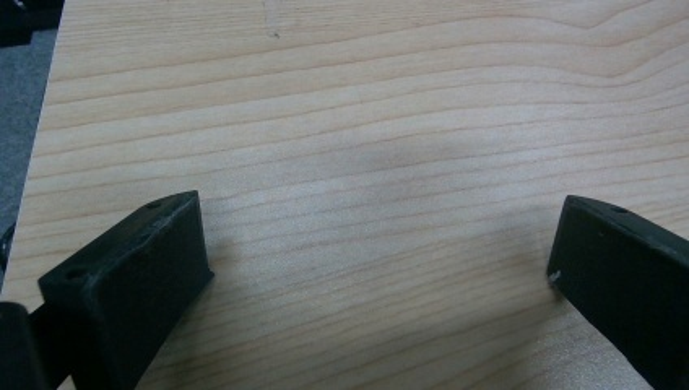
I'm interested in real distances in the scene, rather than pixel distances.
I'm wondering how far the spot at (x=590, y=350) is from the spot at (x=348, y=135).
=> 11.1 cm
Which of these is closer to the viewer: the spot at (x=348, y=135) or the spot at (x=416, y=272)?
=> the spot at (x=416, y=272)
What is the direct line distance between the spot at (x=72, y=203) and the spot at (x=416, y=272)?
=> 12.5 cm
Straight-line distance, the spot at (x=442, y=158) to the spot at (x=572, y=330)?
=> 7.3 cm
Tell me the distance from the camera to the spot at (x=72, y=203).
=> 12.6 cm
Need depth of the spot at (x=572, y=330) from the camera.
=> 11.4 cm
